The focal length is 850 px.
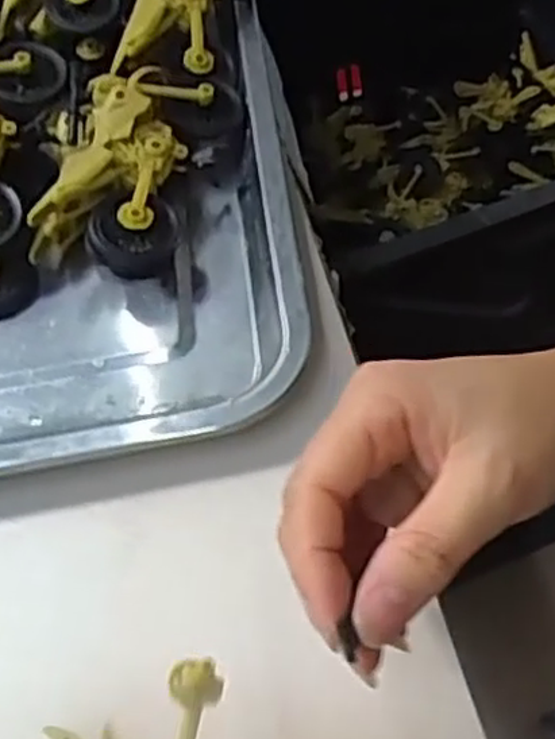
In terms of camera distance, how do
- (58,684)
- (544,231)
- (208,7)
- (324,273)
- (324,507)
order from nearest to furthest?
(324,507), (58,684), (324,273), (208,7), (544,231)

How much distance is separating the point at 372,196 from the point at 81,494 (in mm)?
583

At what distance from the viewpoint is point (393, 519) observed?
224 millimetres

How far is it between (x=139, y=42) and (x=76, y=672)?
0.302m

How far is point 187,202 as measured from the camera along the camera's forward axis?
443 millimetres

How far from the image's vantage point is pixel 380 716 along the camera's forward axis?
0.268m

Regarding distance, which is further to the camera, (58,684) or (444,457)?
(58,684)

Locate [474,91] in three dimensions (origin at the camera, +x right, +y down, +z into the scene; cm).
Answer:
(20.7, -28.9, 87.0)

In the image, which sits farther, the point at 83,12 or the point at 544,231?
the point at 544,231

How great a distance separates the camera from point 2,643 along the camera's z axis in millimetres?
321

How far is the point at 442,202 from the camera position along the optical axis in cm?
78.0

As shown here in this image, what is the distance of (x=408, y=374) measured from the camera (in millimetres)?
238

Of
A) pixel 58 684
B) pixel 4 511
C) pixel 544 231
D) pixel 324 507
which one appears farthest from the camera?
pixel 544 231

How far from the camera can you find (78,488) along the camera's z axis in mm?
350

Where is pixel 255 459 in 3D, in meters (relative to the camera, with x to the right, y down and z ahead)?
(-0.007, 0.036, 0.342)

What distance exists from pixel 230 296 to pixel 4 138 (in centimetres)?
12.6

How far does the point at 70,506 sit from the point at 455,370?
17.6 centimetres

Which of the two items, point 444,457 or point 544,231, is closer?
point 444,457

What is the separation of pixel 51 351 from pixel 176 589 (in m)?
0.126

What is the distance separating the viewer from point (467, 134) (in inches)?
32.15

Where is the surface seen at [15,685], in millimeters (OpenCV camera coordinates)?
(-89, 111, 310)

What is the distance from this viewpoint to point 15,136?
421 millimetres
